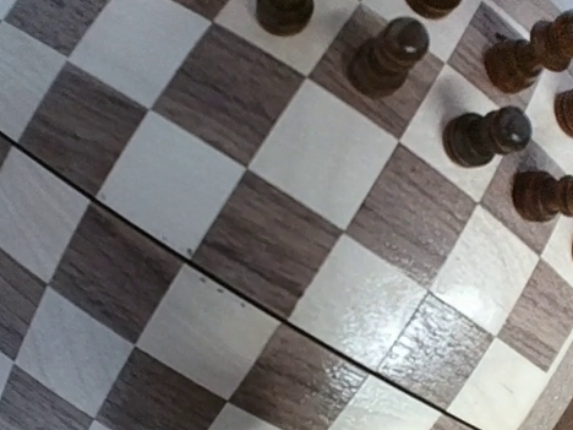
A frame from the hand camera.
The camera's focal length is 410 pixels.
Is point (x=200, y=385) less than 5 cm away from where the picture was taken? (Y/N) N
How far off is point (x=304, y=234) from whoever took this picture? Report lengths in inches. 4.3 in
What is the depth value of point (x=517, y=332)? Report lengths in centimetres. 11.6 cm
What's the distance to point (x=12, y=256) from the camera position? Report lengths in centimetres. 10.1 cm
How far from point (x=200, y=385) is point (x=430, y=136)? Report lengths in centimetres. 9.6 cm
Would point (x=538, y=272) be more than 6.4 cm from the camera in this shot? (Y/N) Y
